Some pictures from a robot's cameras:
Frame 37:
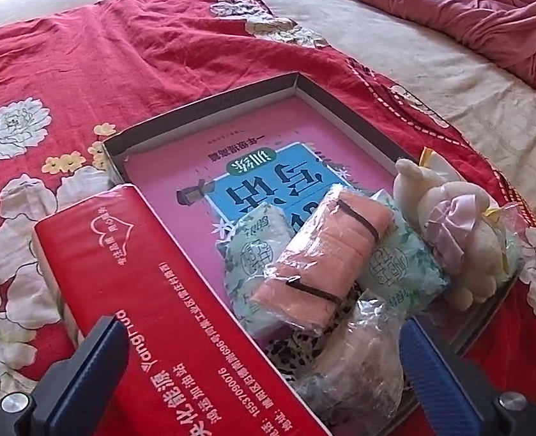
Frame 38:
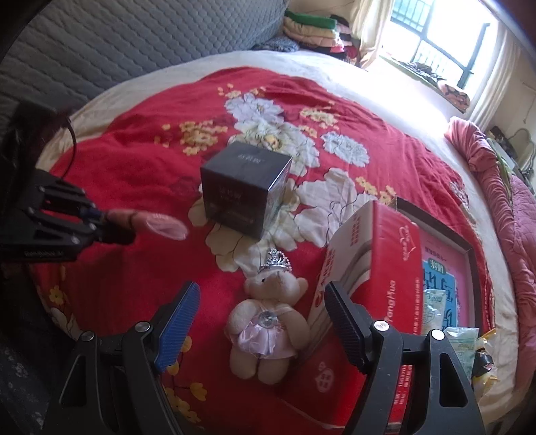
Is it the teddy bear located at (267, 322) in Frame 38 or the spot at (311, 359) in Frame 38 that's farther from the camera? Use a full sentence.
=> When the teddy bear located at (267, 322) in Frame 38 and the spot at (311, 359) in Frame 38 are compared by camera distance, the farther is the teddy bear located at (267, 322) in Frame 38.
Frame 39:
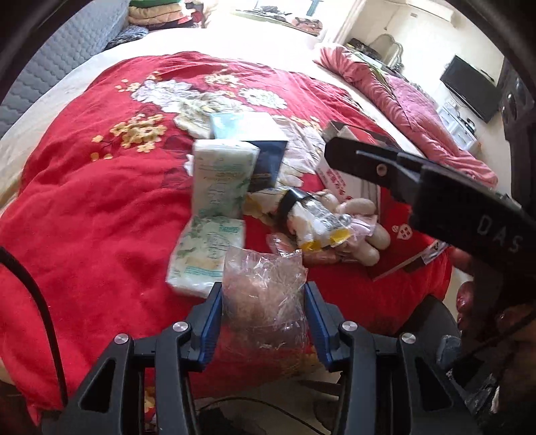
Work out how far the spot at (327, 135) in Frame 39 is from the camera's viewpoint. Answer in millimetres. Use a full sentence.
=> The distance between the camera and the spot at (327, 135) in Frame 39 comes out to 343 millimetres.
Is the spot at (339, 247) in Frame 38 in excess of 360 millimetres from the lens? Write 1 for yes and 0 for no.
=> 0
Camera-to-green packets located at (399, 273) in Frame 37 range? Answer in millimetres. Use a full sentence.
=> The range from the camera to the green packets located at (399, 273) in Frame 37 is 231 millimetres.
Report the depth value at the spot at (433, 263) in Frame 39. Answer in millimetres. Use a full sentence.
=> The spot at (433, 263) in Frame 39 has a depth from the camera of 285 millimetres.
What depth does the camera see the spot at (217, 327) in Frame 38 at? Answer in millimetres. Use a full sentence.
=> The photo places the spot at (217, 327) in Frame 38 at a depth of 162 millimetres.
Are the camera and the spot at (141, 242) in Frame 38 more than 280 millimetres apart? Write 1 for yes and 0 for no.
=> 0
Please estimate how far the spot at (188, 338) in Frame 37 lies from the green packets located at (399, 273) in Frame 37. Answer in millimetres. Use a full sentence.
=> The 3D distance between the spot at (188, 338) in Frame 37 and the green packets located at (399, 273) in Frame 37 comes to 134 millimetres.
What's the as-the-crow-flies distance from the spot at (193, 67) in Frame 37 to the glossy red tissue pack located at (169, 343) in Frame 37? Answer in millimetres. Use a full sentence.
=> From the spot at (193, 67) in Frame 37 to the glossy red tissue pack located at (169, 343) in Frame 37 it is 371 millimetres.
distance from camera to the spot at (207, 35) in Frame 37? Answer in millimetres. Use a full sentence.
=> The distance between the lens and the spot at (207, 35) in Frame 37 is 462 millimetres.
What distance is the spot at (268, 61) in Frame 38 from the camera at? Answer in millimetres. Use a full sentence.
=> In camera coordinates, the spot at (268, 61) in Frame 38 has a depth of 720 millimetres.
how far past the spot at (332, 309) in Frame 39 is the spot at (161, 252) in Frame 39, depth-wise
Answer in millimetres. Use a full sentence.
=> The additional distance from the camera to the spot at (161, 252) in Frame 39, beyond the spot at (332, 309) in Frame 39, is 81 millimetres.
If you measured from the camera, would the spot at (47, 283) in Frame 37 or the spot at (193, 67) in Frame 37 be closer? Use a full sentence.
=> Of the spot at (47, 283) in Frame 37 and the spot at (193, 67) in Frame 37, the camera is closer to the spot at (47, 283) in Frame 37.
